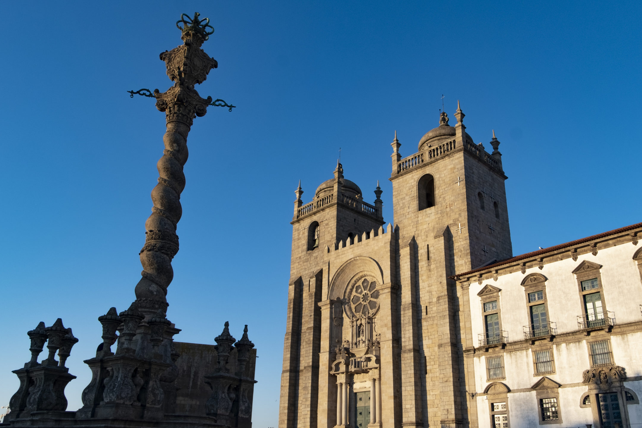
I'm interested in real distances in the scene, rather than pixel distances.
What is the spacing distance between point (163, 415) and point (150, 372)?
136 centimetres

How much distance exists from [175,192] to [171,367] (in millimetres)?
6578

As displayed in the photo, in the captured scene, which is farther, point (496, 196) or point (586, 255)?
point (496, 196)

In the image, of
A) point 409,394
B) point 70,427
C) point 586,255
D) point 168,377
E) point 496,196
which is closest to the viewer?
point 70,427

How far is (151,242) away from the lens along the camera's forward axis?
744 inches

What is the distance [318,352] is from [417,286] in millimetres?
9283

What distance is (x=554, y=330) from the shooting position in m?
25.1

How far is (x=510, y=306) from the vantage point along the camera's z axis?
27314 mm

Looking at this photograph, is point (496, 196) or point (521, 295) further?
point (496, 196)

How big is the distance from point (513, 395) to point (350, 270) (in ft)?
49.6

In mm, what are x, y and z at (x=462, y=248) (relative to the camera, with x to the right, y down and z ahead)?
(8559, 2056, 31296)

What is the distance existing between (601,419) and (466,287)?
9.63 m

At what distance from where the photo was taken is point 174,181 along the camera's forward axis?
66.3 ft

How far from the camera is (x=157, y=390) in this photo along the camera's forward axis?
15653 millimetres

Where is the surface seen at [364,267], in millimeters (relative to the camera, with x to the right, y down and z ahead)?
(3077, 3818, 36732)

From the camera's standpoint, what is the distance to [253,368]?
25.9 meters

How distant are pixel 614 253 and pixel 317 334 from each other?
20733 mm

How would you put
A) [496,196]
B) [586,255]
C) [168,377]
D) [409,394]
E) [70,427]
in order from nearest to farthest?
[70,427], [168,377], [586,255], [409,394], [496,196]

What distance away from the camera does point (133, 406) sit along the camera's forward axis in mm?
14929

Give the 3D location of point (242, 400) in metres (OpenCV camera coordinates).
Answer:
(-2.83, 6.77, 18.83)

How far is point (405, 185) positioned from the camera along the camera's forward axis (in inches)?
1450

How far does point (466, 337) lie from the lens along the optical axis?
94.1 ft

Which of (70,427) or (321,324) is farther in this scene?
(321,324)
